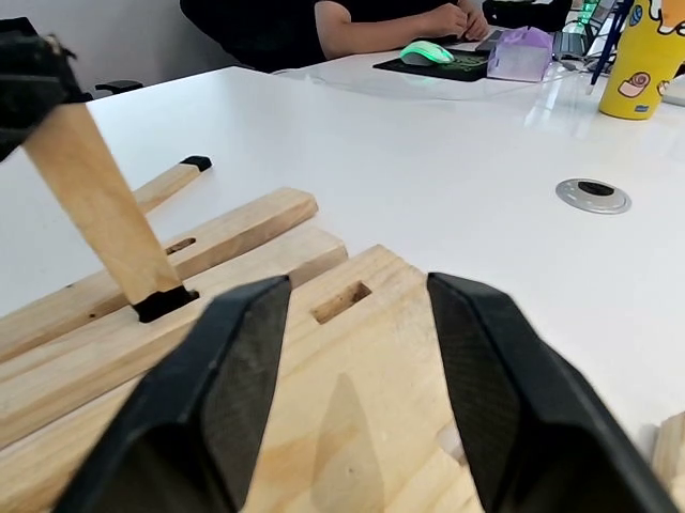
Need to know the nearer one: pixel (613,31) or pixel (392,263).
pixel (392,263)
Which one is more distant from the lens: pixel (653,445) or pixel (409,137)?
pixel (409,137)
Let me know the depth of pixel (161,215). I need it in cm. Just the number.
29.1
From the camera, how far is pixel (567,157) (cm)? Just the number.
35.2
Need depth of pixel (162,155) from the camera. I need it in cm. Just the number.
38.7
